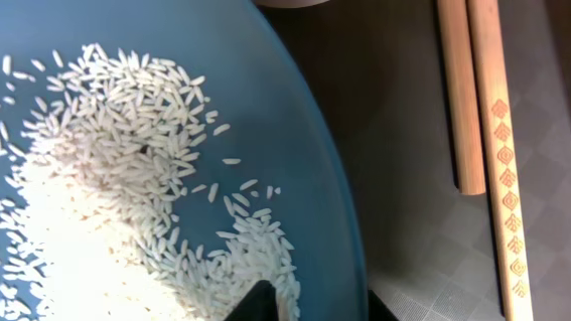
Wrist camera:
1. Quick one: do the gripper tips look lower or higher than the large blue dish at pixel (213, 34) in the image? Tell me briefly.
In the image, the gripper tips appear lower than the large blue dish at pixel (213, 34).
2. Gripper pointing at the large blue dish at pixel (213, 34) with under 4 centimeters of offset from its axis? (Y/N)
N.
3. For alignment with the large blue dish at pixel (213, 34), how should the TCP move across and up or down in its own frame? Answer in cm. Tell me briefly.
Go 2.5 centimeters to the left and 6.9 centimeters up.
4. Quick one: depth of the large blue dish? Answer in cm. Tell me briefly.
Estimated at 9.3 centimeters.
